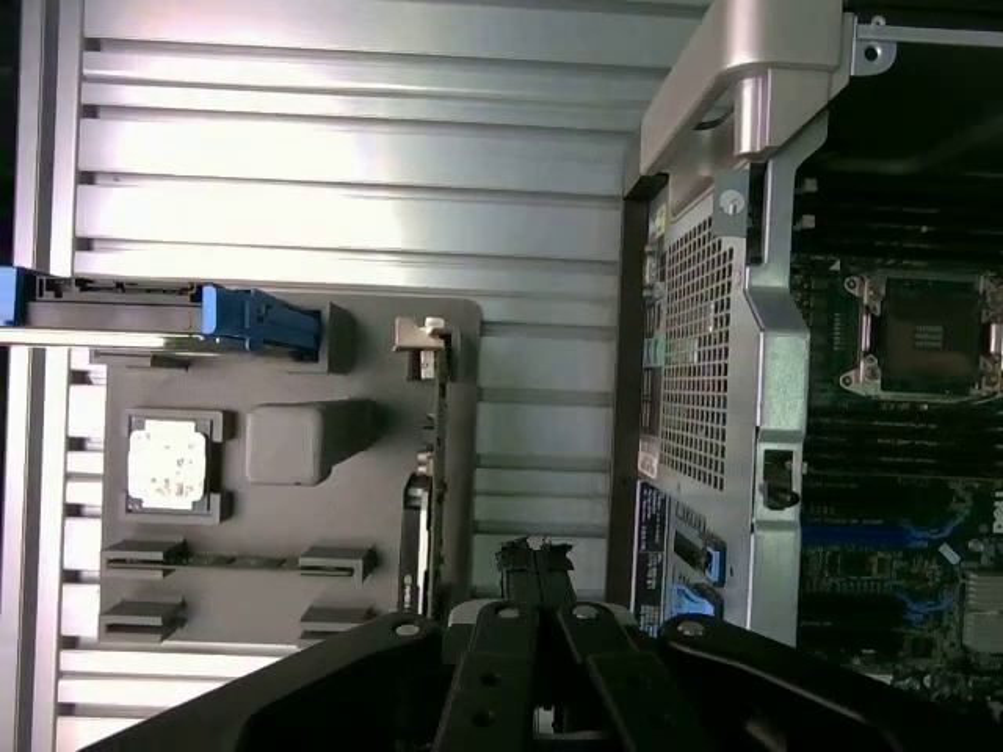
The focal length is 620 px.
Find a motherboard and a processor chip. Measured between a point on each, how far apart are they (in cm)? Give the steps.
Motherboard: pixel (897, 273), depth ~ 35.4 cm
Processor chip: pixel (928, 343), depth ~ 35.4 cm
Offset across the image ~ 4.5 cm
Depth offset = 35.4 - 35.4 = 0.0 cm
Straight-line distance = sqrt(offset across the image**2 + depth offset**2) = sqrt(4.5**2 + 0.0**2) = 4.5 cm
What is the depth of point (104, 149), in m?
0.368
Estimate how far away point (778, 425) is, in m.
0.204
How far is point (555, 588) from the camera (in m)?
0.132
